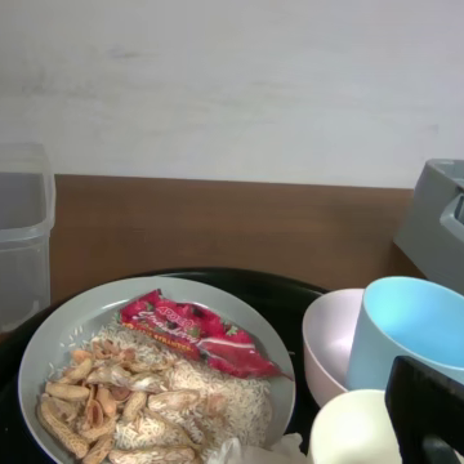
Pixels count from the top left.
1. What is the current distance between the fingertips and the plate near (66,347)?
0.242 m.
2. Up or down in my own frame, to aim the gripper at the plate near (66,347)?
Down.
